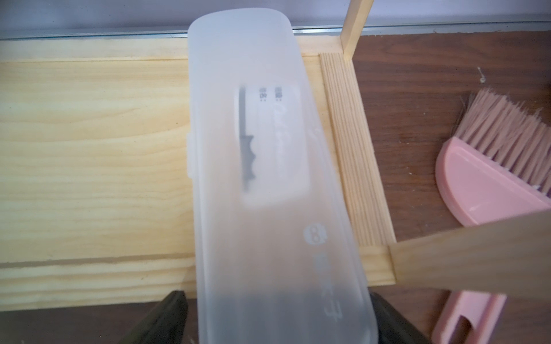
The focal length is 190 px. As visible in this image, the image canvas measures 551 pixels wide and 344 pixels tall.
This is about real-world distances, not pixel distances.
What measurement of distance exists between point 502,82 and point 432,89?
7.1 centimetres

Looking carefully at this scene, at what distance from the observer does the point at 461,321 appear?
118 millimetres

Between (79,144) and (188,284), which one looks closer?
(188,284)

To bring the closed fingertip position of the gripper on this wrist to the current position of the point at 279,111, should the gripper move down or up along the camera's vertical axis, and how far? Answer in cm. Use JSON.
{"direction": "up", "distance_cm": 8.9}

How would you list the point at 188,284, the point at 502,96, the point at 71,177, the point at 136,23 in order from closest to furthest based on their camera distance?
the point at 188,284
the point at 71,177
the point at 502,96
the point at 136,23

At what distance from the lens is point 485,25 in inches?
8.47

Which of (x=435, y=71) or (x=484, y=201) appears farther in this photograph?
(x=435, y=71)

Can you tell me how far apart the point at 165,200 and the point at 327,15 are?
9.79 inches

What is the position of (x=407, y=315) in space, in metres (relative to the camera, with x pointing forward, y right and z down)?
(0.119, 0.081, 0.076)

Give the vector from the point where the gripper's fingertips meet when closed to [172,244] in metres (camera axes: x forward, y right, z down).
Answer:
(0.015, -0.059, -0.018)

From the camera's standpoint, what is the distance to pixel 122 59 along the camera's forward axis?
0.156 metres

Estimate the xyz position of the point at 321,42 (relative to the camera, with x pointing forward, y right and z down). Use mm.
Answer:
(165, 39, -113)

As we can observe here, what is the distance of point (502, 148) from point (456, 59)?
10.0 centimetres

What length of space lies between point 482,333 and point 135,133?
0.820ft

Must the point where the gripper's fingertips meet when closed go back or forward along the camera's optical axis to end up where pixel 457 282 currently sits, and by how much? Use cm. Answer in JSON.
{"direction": "back", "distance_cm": 2.3}

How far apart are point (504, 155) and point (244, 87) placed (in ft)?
0.665

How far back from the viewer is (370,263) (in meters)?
0.106

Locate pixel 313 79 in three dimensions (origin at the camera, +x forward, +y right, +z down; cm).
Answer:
(15.4, 3.0, -7.8)

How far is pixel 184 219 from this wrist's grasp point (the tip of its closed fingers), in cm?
6.6

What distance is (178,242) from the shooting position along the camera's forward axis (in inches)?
4.36

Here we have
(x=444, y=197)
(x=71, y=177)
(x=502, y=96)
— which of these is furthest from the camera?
(x=502, y=96)

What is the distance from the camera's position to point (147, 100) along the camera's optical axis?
14.5 cm

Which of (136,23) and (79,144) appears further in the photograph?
(136,23)

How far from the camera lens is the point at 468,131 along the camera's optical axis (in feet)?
0.517

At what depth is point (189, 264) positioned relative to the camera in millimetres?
104

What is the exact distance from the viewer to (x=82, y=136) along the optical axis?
134 millimetres
